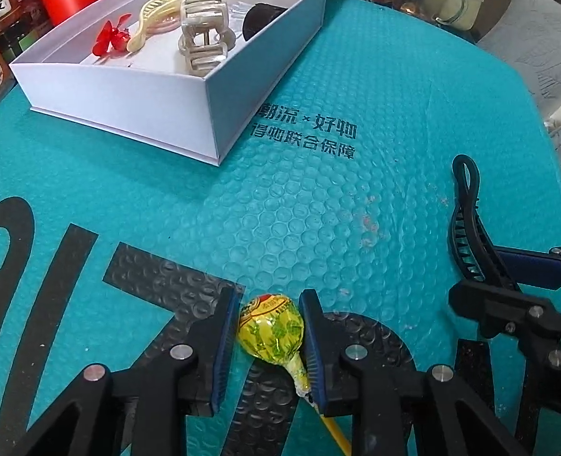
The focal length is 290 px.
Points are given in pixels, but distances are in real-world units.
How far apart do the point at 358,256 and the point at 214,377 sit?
0.092 metres

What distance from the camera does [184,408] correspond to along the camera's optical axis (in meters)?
0.064

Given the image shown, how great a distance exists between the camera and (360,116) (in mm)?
187

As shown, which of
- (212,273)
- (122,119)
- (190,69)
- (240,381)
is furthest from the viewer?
(190,69)

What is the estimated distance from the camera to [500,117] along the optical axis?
8.01 inches

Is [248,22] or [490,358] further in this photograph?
[248,22]

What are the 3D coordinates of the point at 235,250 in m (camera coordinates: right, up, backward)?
(-0.022, -0.011, -0.137)

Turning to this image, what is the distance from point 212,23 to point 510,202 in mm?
253

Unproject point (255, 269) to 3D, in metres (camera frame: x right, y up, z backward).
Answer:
(-0.011, -0.019, -0.134)

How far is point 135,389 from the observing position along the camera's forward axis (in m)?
0.065

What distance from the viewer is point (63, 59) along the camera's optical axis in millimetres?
190

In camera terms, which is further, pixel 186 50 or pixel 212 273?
pixel 186 50

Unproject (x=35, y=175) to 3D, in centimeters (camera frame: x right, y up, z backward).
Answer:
(-17.5, 3.7, -15.1)

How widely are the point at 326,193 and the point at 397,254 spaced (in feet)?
0.166

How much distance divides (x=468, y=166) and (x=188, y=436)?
0.211m

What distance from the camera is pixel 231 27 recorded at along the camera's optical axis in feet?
0.782

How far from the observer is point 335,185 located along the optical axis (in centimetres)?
15.8

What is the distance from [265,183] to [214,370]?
0.105 m

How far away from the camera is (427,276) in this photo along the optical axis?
13.7 centimetres

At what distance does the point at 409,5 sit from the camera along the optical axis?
29.4 cm

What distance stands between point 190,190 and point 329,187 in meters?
0.076

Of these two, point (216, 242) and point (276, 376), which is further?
point (216, 242)

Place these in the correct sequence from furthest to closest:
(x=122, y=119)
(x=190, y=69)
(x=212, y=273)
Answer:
(x=190, y=69), (x=122, y=119), (x=212, y=273)
